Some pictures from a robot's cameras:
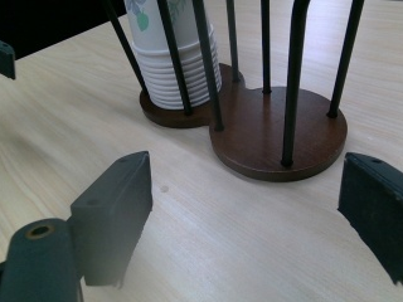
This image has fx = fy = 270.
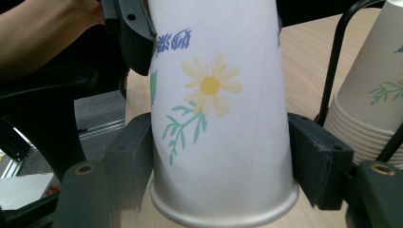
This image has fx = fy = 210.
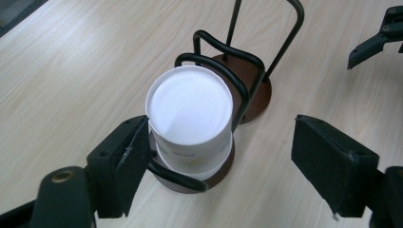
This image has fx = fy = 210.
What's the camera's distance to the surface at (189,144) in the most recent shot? ~11.8 cm.
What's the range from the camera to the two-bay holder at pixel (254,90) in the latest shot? ~19.7 cm.
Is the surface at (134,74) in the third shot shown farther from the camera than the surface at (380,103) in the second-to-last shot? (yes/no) Yes.
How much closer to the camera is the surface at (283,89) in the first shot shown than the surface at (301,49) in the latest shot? 7.4 cm.
